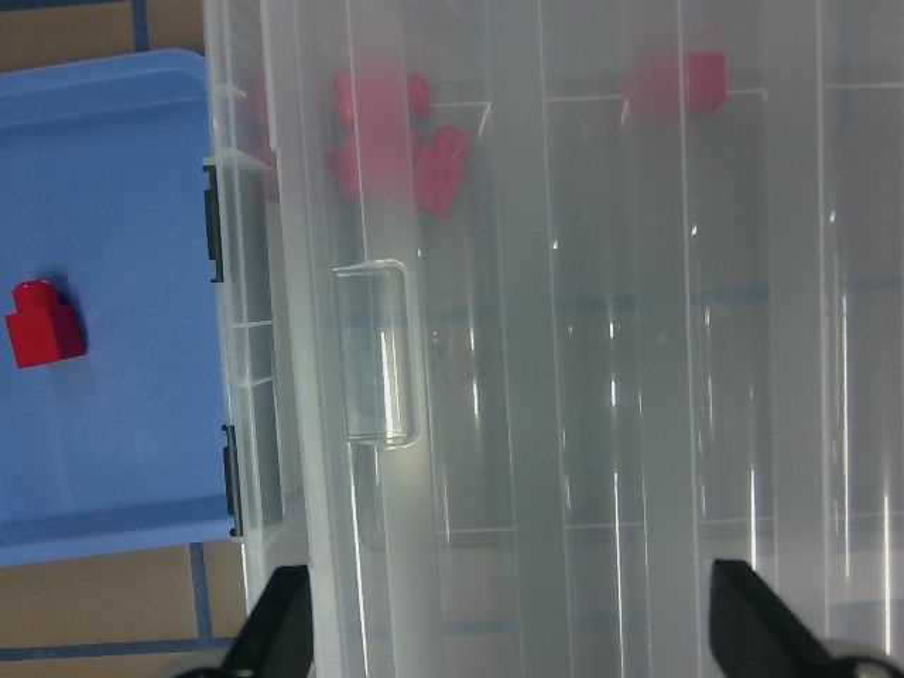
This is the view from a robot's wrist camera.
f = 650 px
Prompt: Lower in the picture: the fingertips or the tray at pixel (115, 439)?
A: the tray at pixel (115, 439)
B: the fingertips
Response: B

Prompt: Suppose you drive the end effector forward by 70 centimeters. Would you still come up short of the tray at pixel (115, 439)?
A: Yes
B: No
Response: B

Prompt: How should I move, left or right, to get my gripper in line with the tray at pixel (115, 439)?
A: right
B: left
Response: B

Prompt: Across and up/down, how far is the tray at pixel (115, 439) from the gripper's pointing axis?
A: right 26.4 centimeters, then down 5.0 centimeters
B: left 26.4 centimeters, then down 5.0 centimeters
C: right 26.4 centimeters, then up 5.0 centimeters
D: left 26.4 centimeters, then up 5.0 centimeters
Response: B

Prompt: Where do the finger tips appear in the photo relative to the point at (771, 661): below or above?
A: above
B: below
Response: A

